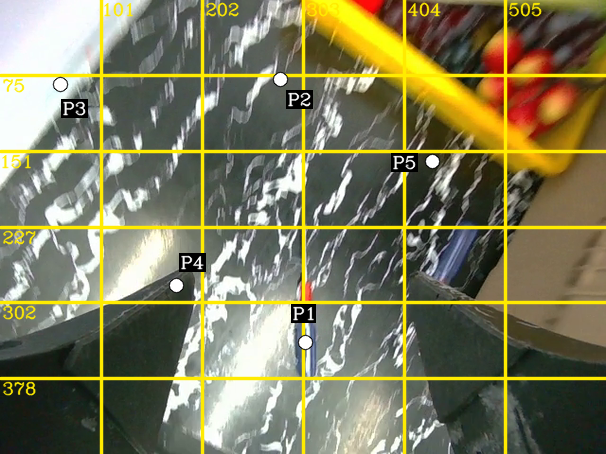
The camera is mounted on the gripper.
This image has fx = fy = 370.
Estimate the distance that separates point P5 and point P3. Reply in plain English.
About 16.5 inches.
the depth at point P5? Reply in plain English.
Estimated at 18.0 inches.
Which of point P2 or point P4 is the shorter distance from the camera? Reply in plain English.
Point P4 is closer to the camera.
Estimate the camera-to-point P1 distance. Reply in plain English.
Close to 15.6 inches.
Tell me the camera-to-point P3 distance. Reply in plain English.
I'd say 14.4 inches.
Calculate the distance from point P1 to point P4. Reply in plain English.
Roughly 11.4 inches in a straight line.
